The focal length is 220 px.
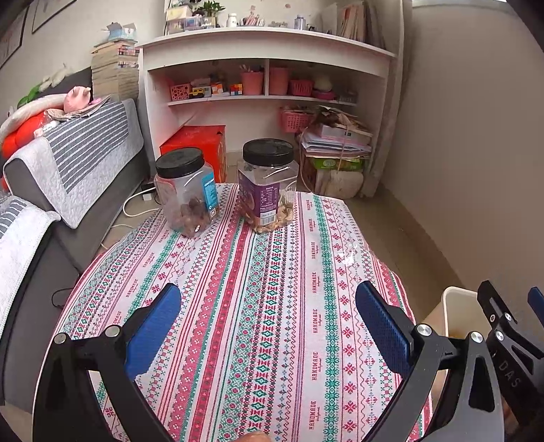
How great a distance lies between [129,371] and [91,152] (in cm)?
86.7

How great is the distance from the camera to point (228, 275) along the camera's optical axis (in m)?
0.360

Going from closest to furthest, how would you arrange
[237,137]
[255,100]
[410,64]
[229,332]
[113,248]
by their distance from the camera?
1. [229,332]
2. [113,248]
3. [410,64]
4. [255,100]
5. [237,137]

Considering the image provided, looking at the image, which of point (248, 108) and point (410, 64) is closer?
point (410, 64)

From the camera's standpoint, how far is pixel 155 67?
0.575m

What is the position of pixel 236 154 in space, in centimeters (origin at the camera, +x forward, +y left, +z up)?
(125.9, 21.4, 40.0)

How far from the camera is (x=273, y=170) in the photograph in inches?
14.37

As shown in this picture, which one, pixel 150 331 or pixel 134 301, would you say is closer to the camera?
pixel 150 331

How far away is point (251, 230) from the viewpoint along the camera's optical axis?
1.487 feet

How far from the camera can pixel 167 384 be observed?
20.1 cm

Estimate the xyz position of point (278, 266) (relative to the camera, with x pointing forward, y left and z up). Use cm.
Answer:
(38.1, -1.1, -8.1)

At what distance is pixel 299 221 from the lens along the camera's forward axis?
478 millimetres

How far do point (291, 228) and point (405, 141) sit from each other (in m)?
0.787

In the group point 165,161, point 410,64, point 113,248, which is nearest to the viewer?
point 165,161

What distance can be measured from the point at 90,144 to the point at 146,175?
561 millimetres

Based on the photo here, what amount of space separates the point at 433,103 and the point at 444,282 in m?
0.706

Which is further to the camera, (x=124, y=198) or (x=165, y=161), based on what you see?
(x=124, y=198)

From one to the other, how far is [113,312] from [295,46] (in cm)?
92.1

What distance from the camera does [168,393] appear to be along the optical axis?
7.53 inches

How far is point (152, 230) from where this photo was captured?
0.447 m

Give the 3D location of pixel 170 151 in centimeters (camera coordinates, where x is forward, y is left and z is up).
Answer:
(38.3, 20.1, 13.8)

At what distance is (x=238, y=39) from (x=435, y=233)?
1.036 m

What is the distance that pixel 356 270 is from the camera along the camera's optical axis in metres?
0.369
